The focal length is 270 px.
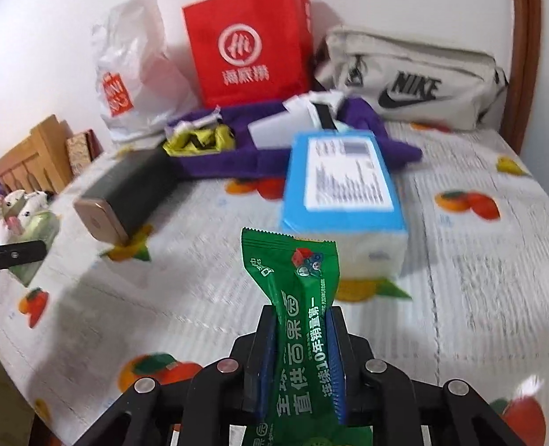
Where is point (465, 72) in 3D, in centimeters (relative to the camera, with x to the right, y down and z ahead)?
(33.3, -28.6, 34.7)

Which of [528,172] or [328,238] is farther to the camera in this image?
[528,172]

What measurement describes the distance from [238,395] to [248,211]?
236 mm

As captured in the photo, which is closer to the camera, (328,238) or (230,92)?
(328,238)

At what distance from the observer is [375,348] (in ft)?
0.53

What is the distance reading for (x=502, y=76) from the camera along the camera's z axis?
393mm

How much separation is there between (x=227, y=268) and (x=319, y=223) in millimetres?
100

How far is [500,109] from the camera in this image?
0.46 m

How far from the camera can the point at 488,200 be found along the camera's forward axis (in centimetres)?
25.1

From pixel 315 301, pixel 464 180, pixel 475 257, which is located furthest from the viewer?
pixel 464 180

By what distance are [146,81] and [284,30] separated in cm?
28.2

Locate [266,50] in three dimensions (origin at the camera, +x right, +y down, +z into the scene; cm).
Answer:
(-2.3, -32.2, 43.5)

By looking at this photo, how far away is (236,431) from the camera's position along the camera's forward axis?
0.427 feet

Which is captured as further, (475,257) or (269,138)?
(269,138)

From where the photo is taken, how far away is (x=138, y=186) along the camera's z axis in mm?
291

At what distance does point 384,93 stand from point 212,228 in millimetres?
369

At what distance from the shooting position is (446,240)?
21.9 centimetres

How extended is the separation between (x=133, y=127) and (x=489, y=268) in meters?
0.67

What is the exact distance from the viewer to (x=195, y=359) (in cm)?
17.5

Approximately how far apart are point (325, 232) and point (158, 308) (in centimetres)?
15.6

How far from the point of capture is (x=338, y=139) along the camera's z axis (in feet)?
0.86

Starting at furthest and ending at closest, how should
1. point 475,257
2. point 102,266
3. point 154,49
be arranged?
point 154,49 → point 102,266 → point 475,257

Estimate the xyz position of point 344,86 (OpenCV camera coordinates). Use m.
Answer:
(0.120, -0.251, 0.440)
